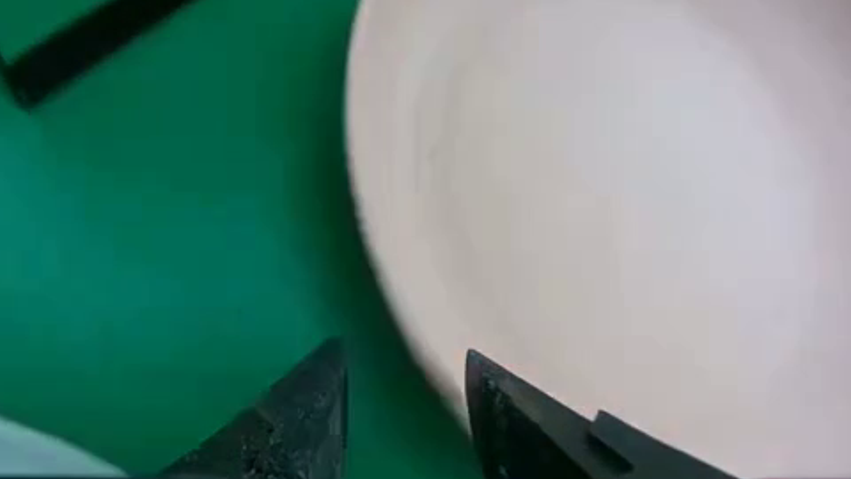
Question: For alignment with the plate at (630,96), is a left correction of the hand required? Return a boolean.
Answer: false

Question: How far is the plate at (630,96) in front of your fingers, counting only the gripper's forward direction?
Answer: Around 8.3 centimeters forward.

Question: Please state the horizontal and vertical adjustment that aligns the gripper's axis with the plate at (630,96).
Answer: Move the gripper 7.6 centimeters right and 4.1 centimeters up.

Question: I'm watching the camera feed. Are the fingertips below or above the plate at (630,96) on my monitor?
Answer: The fingertips appear below the plate at (630,96) in the image.

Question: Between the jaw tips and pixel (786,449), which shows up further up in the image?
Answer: The jaw tips are further up in the image.

